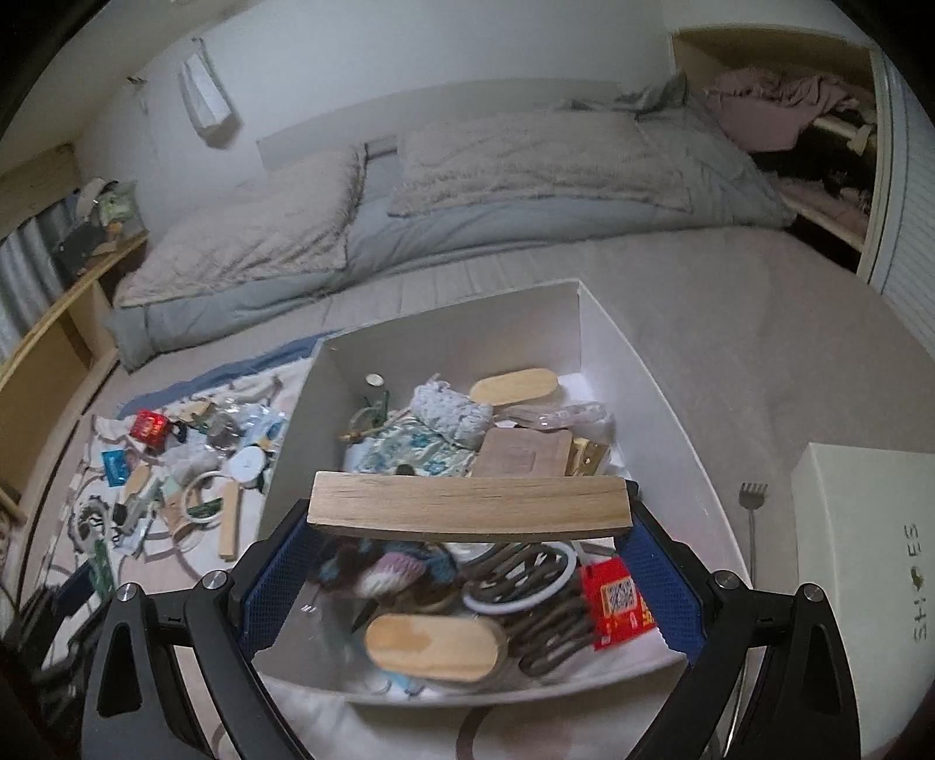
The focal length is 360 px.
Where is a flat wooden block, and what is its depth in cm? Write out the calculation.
Pixel: (468, 506)
Endpoints: (468, 542), (469, 477)
Size in the image = √((469 - 468)² + (542 - 477)²) = 65 px
Real size ≈ 1.9 cm
Distance = focal length · real size / size in the image = 360 · 1.9 / 65 = 10.5 cm
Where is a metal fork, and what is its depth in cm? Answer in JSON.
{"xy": [751, 521], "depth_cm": 23.9}
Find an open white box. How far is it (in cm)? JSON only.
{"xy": [445, 328], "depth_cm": 34.5}
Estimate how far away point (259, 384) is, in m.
0.45
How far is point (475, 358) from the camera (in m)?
0.37
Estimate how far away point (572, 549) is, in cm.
21.4
